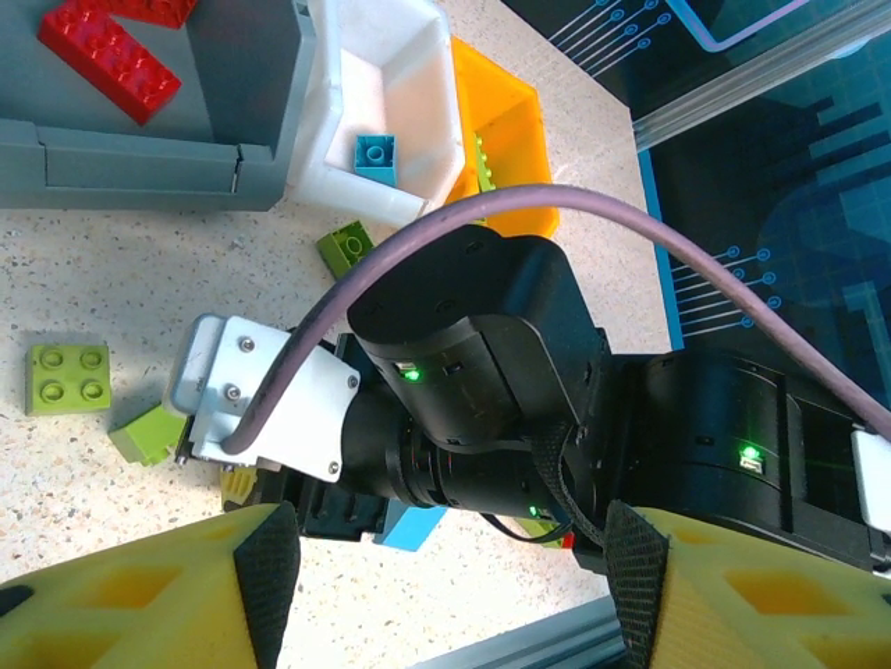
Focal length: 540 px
1. The lime green square brick located at (70, 377) remains still. In the picture, must the red lego located at (78, 31) travel down or up to get to it?
down
2. Is the gripper to the right or left of the lime green square brick located at (70, 377) in the image?
right
3. Please say which way the red lego located at (78, 31) must be moved horizontally for it to be centred in this photo.
right
